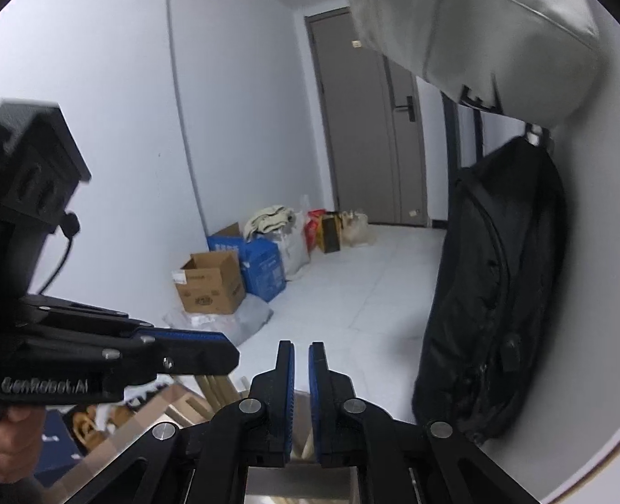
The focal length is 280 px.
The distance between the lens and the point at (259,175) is 5.7 feet.
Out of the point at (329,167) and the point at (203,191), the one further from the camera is the point at (329,167).
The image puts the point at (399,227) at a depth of 7.5 feet.
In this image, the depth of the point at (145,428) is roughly 1.0 feet.
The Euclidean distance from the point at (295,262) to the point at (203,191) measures 2.2 feet.
